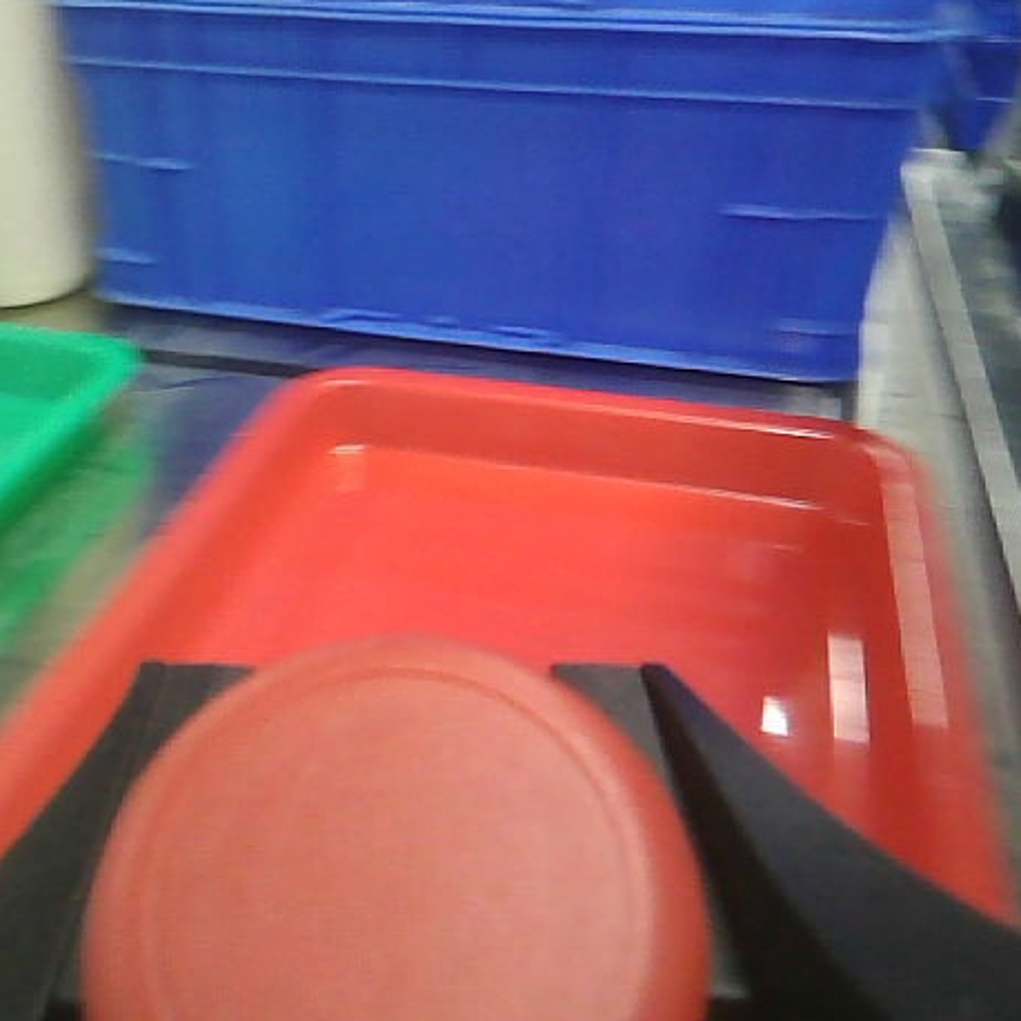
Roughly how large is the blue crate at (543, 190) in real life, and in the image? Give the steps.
Physical span ≈ 38.9 cm
Edge pixels: (100, 173), (891, 205)
Apparent span = sqrt((891 - 100)^2 + (205 - 173)^2) = 792 px
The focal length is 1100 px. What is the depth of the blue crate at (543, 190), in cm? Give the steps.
Depth = focal length * physical span / apparent span = 1100 * 38.9 / 792 = 54.0 cm
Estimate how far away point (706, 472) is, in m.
0.448
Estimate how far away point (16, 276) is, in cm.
61.4
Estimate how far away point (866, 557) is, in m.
0.397
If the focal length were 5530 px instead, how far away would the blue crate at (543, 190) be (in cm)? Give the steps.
Depth = focal length * physical span / apparent span = 5530 * 38.9 / 792 = 271.6 cm
